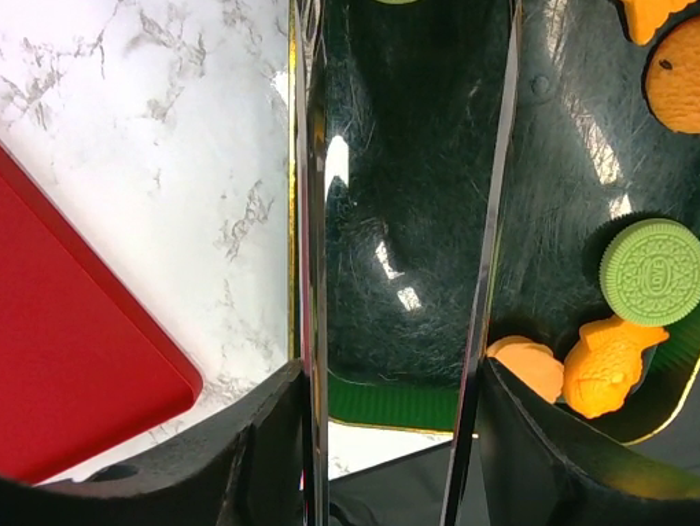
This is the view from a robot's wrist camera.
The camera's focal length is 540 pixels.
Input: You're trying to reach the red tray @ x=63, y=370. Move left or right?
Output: left
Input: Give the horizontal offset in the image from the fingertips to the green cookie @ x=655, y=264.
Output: 4.3 inches to the right
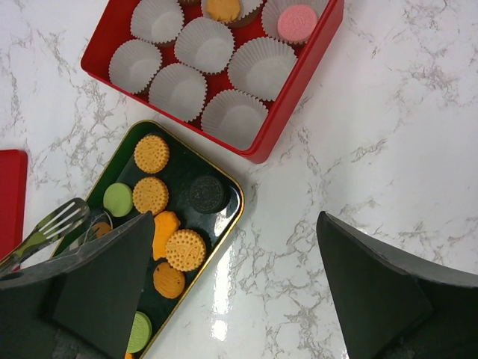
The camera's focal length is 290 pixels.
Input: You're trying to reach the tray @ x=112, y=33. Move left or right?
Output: left
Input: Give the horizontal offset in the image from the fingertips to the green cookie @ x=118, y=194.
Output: 6.0 inches to the left
